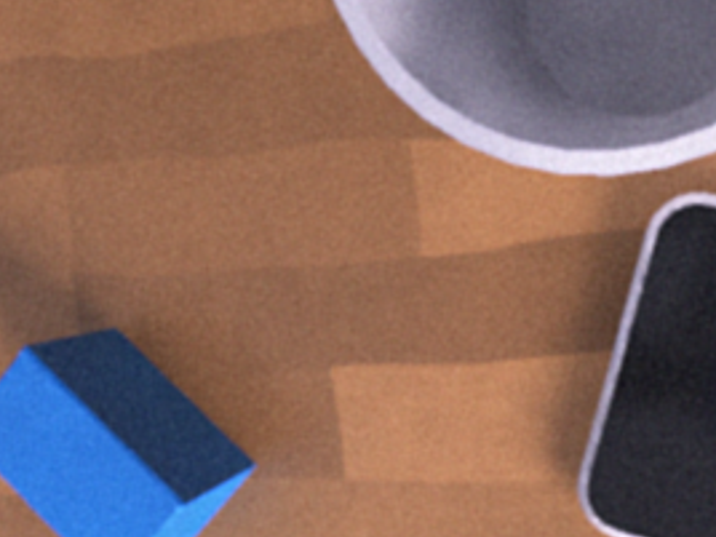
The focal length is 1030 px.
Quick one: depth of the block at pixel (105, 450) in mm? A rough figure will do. 221
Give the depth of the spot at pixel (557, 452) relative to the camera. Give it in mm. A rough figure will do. 226
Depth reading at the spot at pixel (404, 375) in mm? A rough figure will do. 237
